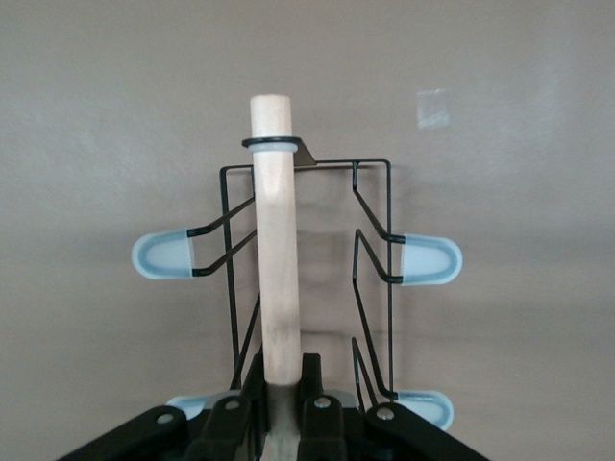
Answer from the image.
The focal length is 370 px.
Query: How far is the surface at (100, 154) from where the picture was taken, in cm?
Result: ~32 centimetres
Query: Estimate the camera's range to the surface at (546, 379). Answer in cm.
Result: ~32 centimetres
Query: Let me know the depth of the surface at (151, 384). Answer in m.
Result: ~0.34 metres
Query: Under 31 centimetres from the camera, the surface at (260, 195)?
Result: yes
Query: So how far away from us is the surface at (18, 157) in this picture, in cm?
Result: ~33 centimetres
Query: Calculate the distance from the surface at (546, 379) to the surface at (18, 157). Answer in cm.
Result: ~50 centimetres
